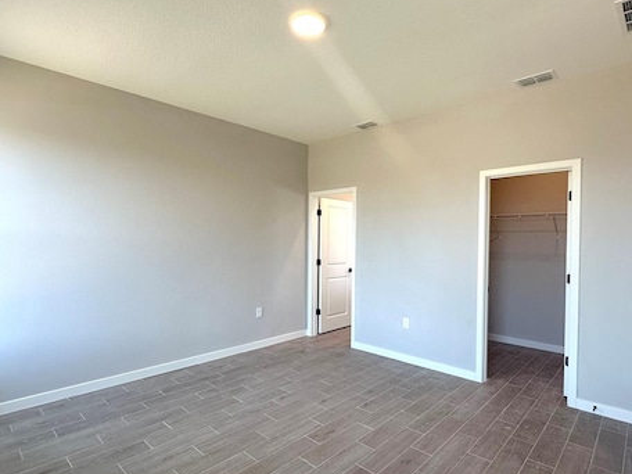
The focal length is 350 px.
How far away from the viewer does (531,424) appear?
2.61 metres

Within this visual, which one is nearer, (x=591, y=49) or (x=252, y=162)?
(x=591, y=49)

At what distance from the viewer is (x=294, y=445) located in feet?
7.93

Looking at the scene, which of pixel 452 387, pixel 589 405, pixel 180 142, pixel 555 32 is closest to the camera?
pixel 555 32

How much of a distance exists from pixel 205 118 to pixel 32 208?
1.93 m

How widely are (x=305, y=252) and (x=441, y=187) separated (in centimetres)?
227

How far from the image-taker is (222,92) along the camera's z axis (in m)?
3.50

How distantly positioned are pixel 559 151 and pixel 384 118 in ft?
6.05

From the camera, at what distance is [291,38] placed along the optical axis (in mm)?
2506

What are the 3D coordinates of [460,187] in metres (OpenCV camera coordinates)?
(1.55, -0.52, 3.64)

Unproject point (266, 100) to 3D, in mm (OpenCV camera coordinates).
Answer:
(-489, -1403, 3660)

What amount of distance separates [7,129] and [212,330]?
2652mm

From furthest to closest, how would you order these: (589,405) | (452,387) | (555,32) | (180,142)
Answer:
(180,142) → (452,387) → (589,405) → (555,32)

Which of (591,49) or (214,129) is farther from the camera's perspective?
(214,129)

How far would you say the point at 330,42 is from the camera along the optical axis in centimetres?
253

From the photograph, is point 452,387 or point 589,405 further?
point 452,387

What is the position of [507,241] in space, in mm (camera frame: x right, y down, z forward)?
(2761, 72, 4843)

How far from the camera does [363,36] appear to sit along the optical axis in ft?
8.02

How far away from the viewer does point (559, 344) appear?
4.33m

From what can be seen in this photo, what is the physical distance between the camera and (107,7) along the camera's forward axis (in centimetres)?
227

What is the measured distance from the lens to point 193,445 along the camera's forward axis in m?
2.45

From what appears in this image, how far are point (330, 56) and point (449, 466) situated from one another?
301cm

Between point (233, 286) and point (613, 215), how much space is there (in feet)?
12.8
